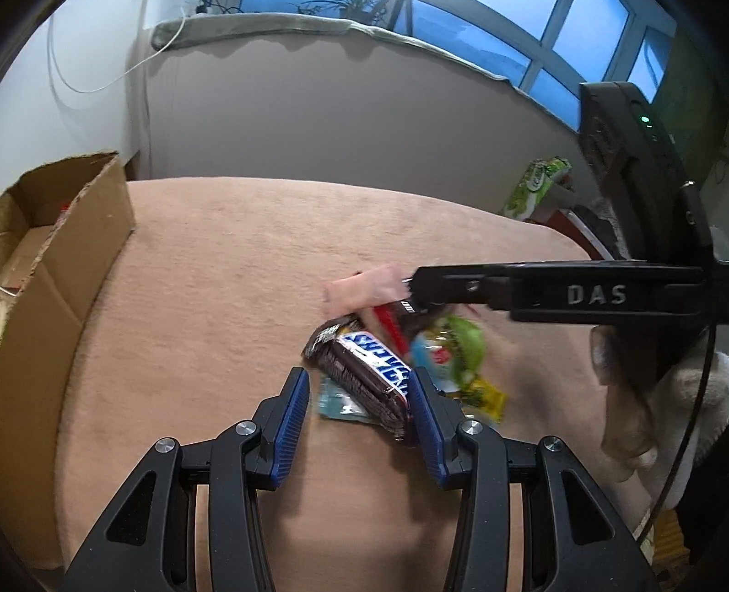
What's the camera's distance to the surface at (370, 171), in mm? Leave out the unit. 683
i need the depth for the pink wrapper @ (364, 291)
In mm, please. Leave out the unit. 152
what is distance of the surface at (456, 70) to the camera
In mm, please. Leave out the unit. 479
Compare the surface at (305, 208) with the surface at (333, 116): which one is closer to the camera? surface at (305, 208)
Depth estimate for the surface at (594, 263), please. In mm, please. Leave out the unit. 67
